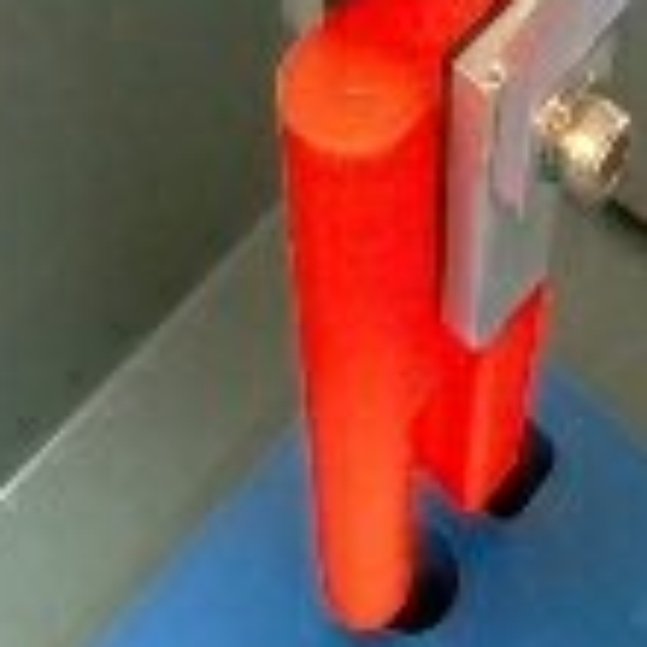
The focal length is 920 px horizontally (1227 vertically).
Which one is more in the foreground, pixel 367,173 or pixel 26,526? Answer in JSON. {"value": "pixel 367,173"}
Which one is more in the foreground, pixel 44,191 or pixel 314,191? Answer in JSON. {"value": "pixel 314,191"}
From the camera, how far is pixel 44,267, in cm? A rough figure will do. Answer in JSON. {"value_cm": 28}
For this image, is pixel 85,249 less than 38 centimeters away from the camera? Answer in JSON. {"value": true}
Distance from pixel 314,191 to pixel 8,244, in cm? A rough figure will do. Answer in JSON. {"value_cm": 17}
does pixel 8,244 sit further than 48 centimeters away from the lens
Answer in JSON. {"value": false}
